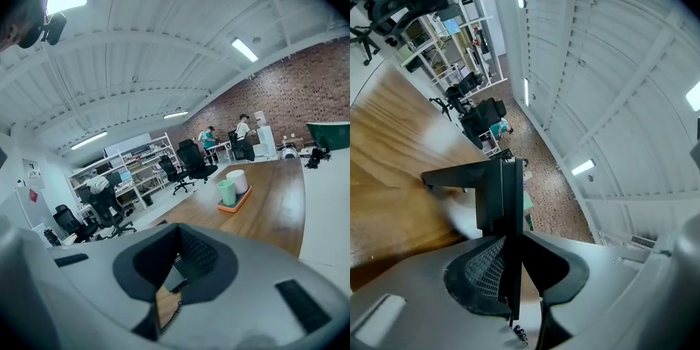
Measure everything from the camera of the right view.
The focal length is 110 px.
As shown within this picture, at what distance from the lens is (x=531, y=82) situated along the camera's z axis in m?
3.118

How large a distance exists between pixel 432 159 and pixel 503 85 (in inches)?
248.84

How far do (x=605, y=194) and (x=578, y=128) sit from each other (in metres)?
1.870

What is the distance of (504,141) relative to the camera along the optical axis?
12.690 feet

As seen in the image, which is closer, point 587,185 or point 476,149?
point 476,149

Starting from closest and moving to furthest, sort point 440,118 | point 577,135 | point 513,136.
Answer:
point 440,118 → point 577,135 → point 513,136

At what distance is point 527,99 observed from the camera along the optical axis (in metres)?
3.302

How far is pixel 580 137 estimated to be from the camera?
267.9 centimetres

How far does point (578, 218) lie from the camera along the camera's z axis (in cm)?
345.4

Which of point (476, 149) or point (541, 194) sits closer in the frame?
point (476, 149)

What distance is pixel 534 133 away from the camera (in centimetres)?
399.1

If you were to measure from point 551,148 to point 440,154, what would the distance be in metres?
3.994

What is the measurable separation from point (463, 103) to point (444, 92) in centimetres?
104.8

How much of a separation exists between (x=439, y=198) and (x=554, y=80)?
3036 millimetres

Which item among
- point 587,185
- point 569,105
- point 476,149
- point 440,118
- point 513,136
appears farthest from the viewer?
point 513,136

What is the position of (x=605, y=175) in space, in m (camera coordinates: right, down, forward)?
(1.980, 0.005, 2.396)

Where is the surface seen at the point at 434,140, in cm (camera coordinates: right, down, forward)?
(-14.8, -5.8, 13.9)

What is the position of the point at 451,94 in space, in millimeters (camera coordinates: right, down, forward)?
(-1246, -1444, 1380)

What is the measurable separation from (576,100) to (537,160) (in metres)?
2.192

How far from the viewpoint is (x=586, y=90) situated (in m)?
1.691

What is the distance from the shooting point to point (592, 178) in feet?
8.045

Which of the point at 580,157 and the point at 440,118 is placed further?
the point at 580,157

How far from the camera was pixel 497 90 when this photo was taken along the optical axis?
14.449 feet
